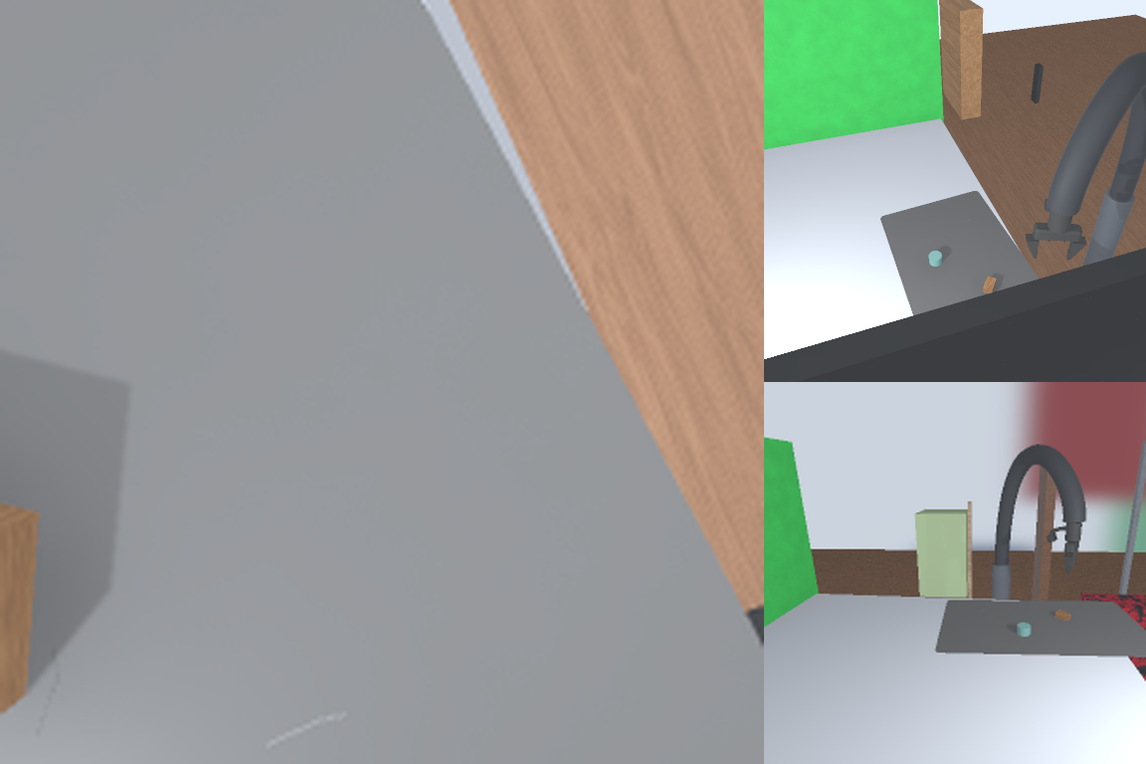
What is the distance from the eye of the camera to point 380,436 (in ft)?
0.714

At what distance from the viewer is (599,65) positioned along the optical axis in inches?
39.59

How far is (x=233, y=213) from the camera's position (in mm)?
217

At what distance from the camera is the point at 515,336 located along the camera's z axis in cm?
20.7

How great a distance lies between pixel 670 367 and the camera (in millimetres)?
1033
